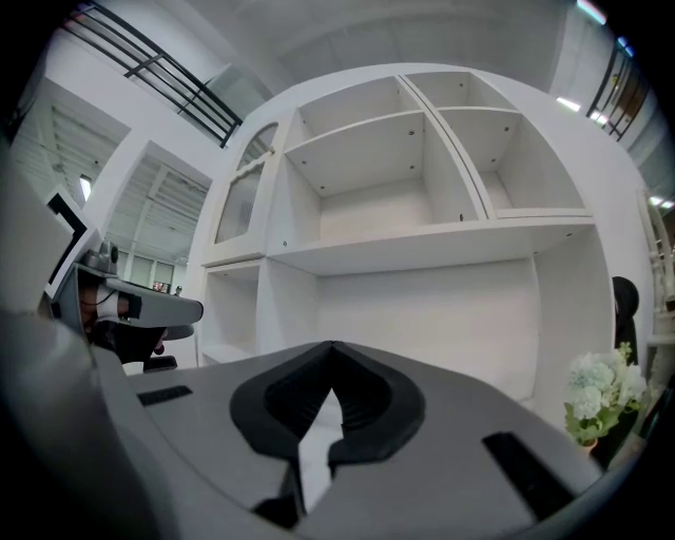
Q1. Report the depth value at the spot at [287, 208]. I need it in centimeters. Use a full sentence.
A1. In this image, the depth of the spot at [287, 208] is roughly 41.3 cm.

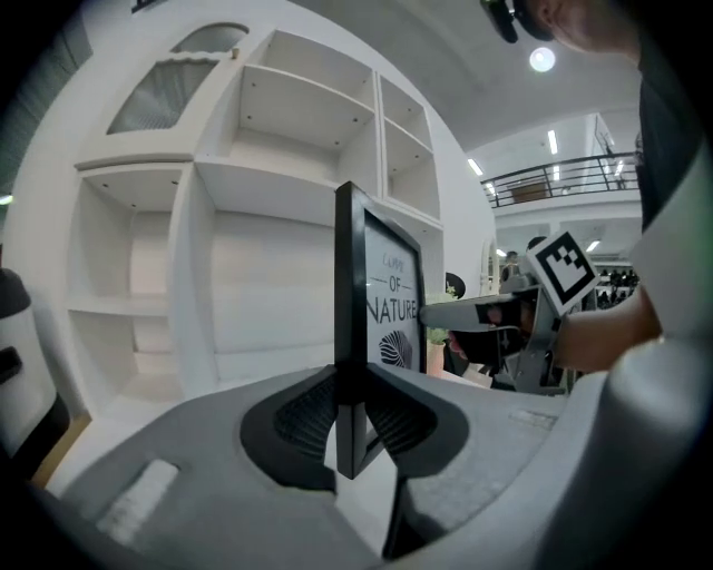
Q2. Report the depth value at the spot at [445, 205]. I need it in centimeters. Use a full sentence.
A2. In this image, the depth of the spot at [445, 205] is roughly 103.6 cm.

